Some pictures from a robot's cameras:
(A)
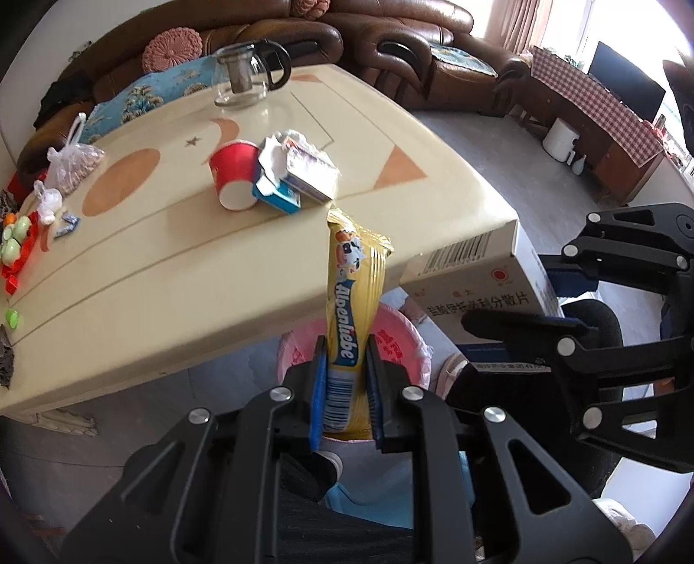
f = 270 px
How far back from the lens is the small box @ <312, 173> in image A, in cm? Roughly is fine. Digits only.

31

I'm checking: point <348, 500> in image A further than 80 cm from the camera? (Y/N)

N

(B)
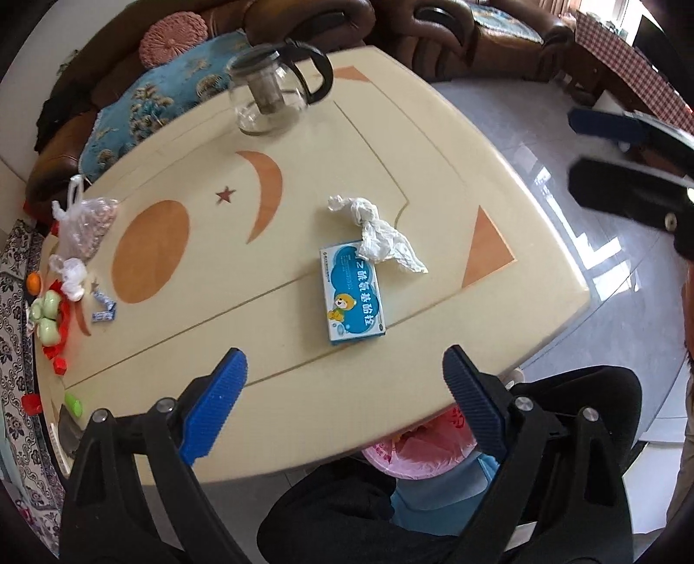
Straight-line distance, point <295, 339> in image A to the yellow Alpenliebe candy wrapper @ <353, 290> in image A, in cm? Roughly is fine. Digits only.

38

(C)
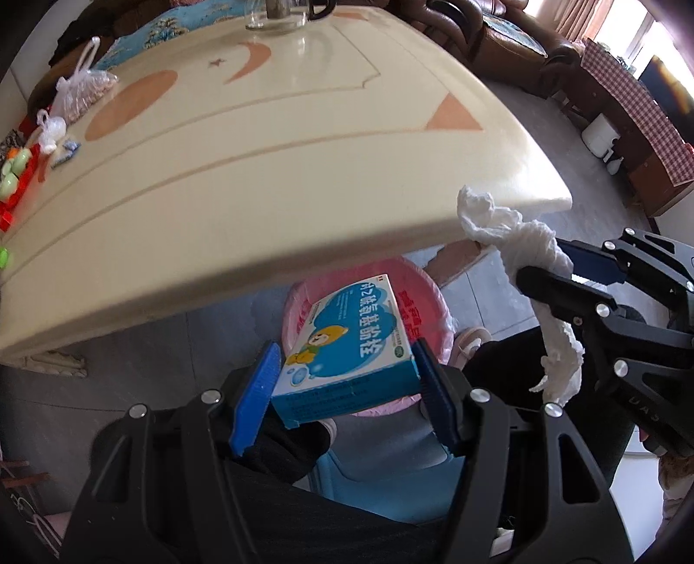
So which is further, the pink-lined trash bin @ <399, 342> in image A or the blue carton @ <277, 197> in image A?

pink-lined trash bin

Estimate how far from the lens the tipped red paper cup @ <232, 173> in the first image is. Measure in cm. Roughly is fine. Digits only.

29

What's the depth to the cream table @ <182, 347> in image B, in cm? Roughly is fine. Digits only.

32

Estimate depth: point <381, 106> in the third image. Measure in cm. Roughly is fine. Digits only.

28

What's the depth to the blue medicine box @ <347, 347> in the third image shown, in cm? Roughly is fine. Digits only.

12

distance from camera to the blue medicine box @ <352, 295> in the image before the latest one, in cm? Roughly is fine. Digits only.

30

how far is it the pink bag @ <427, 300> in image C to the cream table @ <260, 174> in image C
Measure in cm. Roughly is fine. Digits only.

33

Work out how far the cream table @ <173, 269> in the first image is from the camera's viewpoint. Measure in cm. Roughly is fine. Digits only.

28

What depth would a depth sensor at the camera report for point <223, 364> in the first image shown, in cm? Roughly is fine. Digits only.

67

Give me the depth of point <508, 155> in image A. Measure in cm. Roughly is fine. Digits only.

135

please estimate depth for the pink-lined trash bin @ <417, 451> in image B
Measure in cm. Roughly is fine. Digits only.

51

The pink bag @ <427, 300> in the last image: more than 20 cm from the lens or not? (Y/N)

Y

